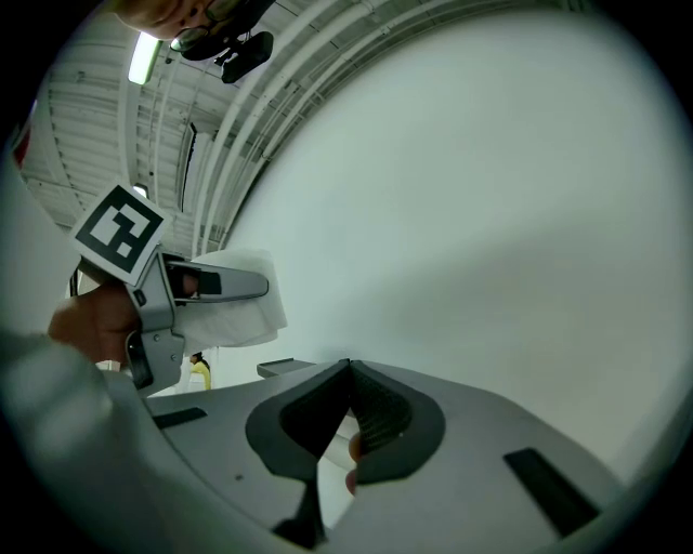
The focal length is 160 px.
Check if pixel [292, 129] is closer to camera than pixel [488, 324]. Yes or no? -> no
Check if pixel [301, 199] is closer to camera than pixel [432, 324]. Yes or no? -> no
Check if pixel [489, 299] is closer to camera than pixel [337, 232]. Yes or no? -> yes
